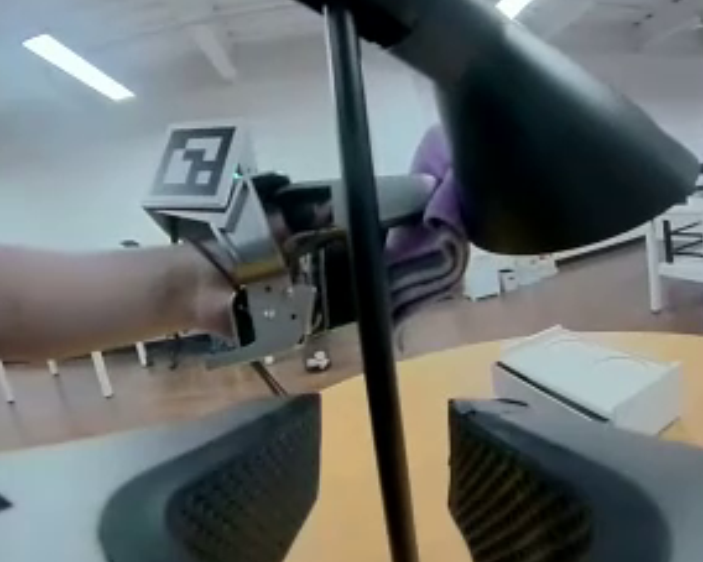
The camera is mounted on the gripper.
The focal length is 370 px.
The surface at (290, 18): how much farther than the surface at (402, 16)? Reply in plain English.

By about 2.61 m.

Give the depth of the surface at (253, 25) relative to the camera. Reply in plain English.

Around 2.74 m.

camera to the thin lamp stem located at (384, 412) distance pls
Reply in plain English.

Close to 0.13 m.

